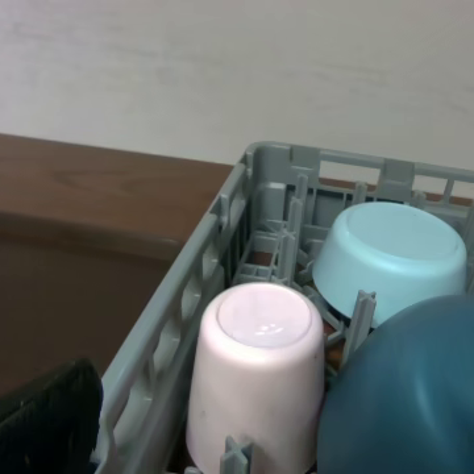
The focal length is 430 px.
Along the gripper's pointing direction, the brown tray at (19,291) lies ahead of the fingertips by 21.8 centimeters.
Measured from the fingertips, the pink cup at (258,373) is 9.0 centimeters away.
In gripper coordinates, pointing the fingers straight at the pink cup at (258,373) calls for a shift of 1.9 centimeters left and 5.6 centimeters down.
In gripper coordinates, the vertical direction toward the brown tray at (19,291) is down.
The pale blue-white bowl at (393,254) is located 19.7 centimeters from the end effector's fingertips.
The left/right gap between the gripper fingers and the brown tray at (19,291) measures 23.0 centimeters left.
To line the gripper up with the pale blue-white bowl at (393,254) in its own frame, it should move 5.8 centimeters right and 5.8 centimeters down.
